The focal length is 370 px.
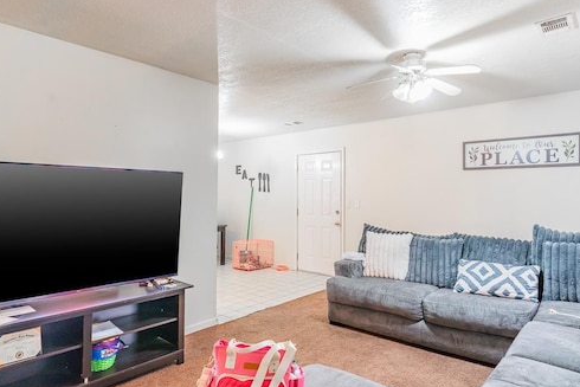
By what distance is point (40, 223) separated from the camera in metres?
2.18

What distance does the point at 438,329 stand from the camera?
2.95 m

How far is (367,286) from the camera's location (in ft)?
11.0

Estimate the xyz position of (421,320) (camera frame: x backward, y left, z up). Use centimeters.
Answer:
(-304, -112, -107)

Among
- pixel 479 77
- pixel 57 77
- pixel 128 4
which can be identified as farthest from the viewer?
pixel 479 77

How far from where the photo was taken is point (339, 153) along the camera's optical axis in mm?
5585

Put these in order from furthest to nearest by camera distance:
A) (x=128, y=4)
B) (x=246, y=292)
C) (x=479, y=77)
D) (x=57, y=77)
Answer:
(x=246, y=292) > (x=479, y=77) > (x=57, y=77) > (x=128, y=4)

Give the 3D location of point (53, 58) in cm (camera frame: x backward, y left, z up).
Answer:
(-255, 160, 91)

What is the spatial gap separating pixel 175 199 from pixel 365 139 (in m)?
3.26

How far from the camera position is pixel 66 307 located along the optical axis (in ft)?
7.38

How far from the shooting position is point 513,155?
13.1ft

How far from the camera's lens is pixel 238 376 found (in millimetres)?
1372

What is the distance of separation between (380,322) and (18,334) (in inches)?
105

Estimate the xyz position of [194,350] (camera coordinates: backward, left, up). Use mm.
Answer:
(-2944, 774, -1283)

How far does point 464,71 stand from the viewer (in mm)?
2529

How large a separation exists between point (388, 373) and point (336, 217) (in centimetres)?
318

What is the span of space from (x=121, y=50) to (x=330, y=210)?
3755 millimetres

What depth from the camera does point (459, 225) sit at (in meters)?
4.36

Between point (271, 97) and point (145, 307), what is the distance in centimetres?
242

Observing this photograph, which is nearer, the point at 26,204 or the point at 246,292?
the point at 26,204

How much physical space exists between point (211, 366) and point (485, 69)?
10.0 ft

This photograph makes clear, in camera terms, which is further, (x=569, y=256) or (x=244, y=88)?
(x=244, y=88)

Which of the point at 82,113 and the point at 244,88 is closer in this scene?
the point at 82,113
